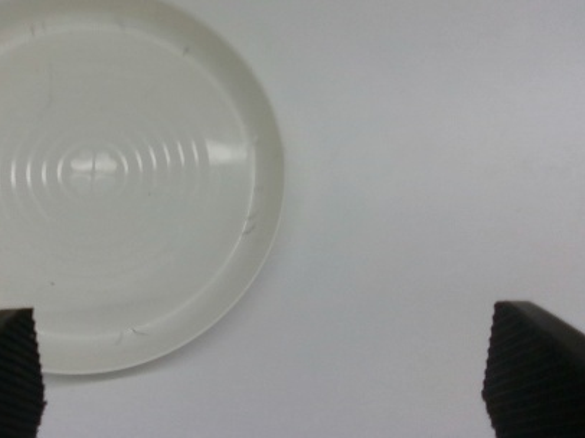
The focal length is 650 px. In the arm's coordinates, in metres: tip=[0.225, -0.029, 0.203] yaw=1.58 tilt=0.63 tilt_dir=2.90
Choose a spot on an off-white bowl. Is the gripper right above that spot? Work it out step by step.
Off-white bowl: at (79, 177)
Spot straight below the gripper: (180, 352)
Error right in the picture ≈ -0.050 m
Error up in the picture ≈ 0.080 m
Picture right, in the arm's axes = (cos(yaw), sin(yaw)) = (cos(1.58), sin(1.58)) = (-0.009, 1.000)
Picture up, in the arm's axes = (-sin(yaw), cos(yaw)) = (-1.000, -0.009)
Move = error right * picture right + error up * picture up = -0.050 * (-0.009, 1.000) + 0.080 * (-1.000, -0.009) = (-0.080, -0.051) m
Target = tip + move = (0.225, -0.029) + (-0.080, -0.051) = (0.145, -0.080) m
Distance to move = sqrt((-0.080)^2 + (-0.051)^2) = 0.095 m
Lined up (within 0.02 m)? 0.095 >= 0.02, so no
